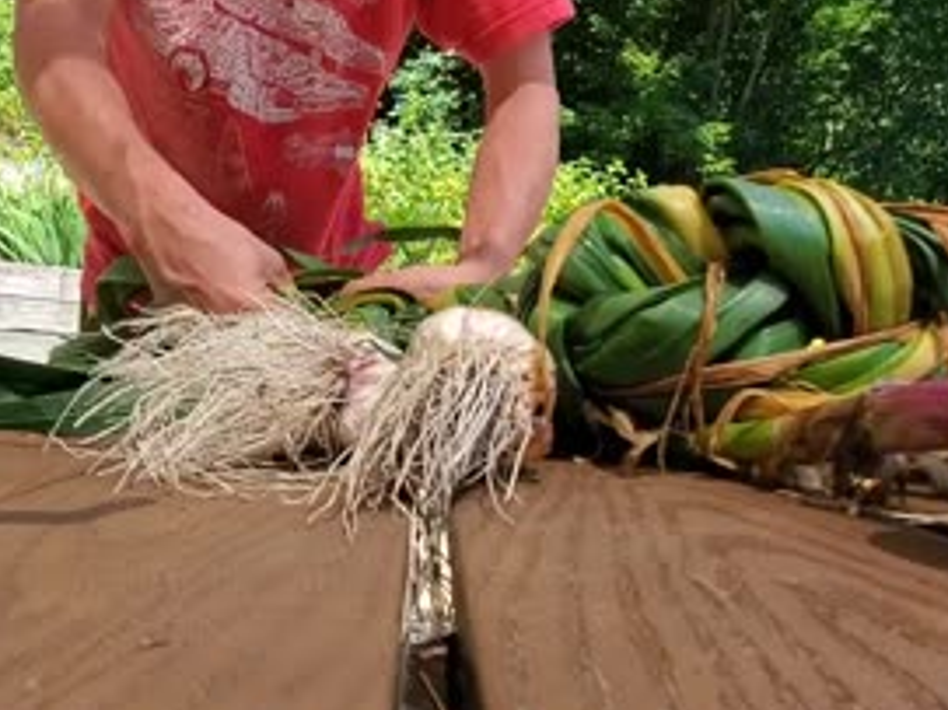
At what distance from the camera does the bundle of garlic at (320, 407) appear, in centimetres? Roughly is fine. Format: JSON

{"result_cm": 73}

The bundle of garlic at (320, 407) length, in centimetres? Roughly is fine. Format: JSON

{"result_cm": 20}

